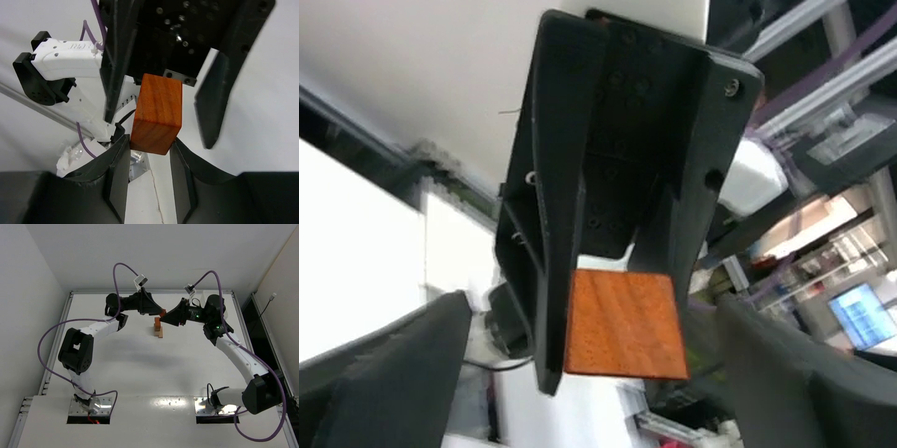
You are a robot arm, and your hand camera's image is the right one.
Determine the physical width of the block at (625, 322). In centimetres, please. Answer in JSON. -> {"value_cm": 2.9}
Where along the depth axis is the block at (625, 322), counting from the camera, in centimetres? Answer in JSON. -> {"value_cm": 12.9}
